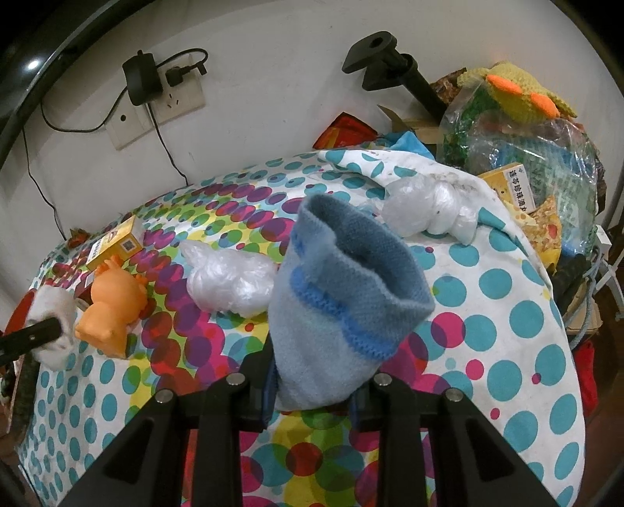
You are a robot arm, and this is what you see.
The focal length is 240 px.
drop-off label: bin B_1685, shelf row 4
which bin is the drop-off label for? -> bin B_1685
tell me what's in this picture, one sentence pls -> A black gripper is at a blue knitted sock-like item above a colourful dotted cloth, with an orange toy-like figure, clear plastic bundles and small boxes around it.
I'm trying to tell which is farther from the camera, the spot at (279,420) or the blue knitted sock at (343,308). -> The spot at (279,420)
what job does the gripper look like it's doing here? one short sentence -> It seems to be picking up or moving a blue knitted sock-like item.
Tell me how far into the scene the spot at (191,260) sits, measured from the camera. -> ~14.9 centimeters
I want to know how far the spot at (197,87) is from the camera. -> ~22.6 centimeters
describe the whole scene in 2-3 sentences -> A surface covered with a white cloth with multicoloured dots sits against a pale wall, with a black gripper in front at a blue knitted item. An orange figure, a yellow box and crumpled clear plastic lie on the cloth. Black plugs and cables are on the wall at the left, and bags and other clutter are piled at the right.
